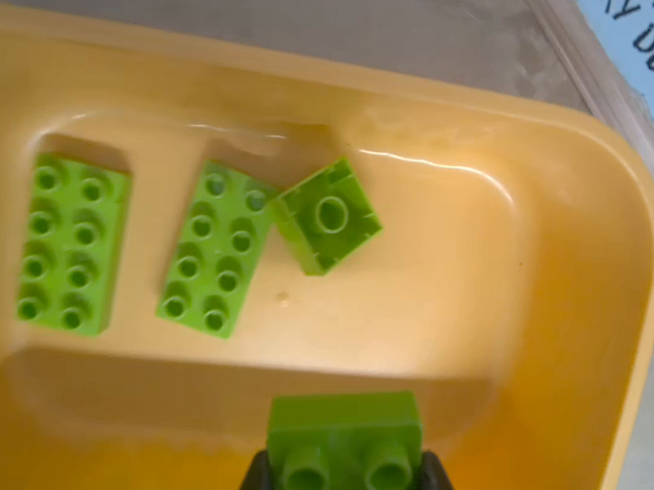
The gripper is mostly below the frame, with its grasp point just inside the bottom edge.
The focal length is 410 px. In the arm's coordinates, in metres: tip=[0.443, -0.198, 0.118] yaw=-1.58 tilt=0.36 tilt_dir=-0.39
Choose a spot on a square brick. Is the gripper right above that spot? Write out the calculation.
Square brick: at (327, 214)
Where the gripper would land: (360, 476)
Error right in the picture ≈ -0.002 m
Error up in the picture ≈ 0.053 m
Picture right, in the arm's axes = (cos(yaw), sin(yaw)) = (cos(-1.58), sin(-1.58)) = (-0.009, -1.000)
Picture up, in the arm's axes = (-sin(yaw), cos(yaw)) = (1.000, -0.009)
Move = error right × picture right + error up × picture up = -0.002 × (-0.009, -1.000) + 0.053 × (1.000, -0.009) = (0.053, 0.002) m
Goal = tip + move = (0.443, -0.198) + (0.053, 0.002) = (0.496, -0.196) m
Distance to move = √(0.053² + 0.002²) = 0.053 m
Lined up (within 0.02 m)? 0.053 ≥ 0.02, so no
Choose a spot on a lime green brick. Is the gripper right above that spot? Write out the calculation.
Lime green brick: at (342, 423)
Where the gripper would land: (360, 476)
Error right in the picture ≈ -0.005 m
Error up in the picture ≈ 0.020 m
Picture right, in the arm's axes = (cos(yaw), sin(yaw)) = (cos(-1.58), sin(-1.58)) = (-0.009, -1.000)
Picture up, in the arm's axes = (-sin(yaw), cos(yaw)) = (1.000, -0.009)
Move = error right × picture right + error up × picture up = -0.005 × (-0.009, -1.000) + 0.020 × (1.000, -0.009) = (0.020, 0.005) m
Goal = tip + move = (0.443, -0.198) + (0.020, 0.005) = (0.463, -0.193) m
Distance to move = √(0.020² + 0.005²) = 0.021 m
Lined up (within 0.02 m)? 0.021 ≥ 0.02, so no
